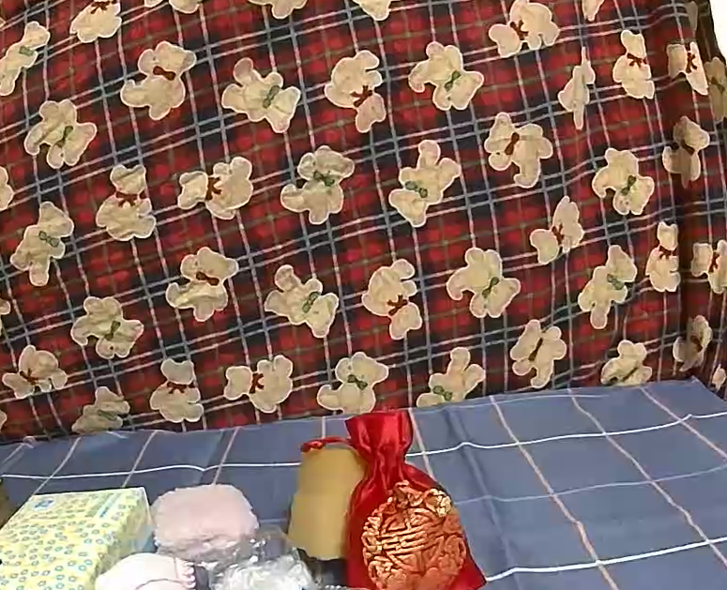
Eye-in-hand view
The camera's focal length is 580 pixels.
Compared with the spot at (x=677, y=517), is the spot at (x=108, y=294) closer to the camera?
no
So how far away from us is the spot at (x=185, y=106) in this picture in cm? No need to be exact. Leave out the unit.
51
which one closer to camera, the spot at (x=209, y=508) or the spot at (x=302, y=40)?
spot at (x=209, y=508)
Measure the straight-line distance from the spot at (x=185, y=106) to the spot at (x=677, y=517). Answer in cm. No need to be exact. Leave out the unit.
53
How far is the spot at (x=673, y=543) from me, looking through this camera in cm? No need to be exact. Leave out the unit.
32
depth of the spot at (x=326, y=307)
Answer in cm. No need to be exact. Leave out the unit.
58
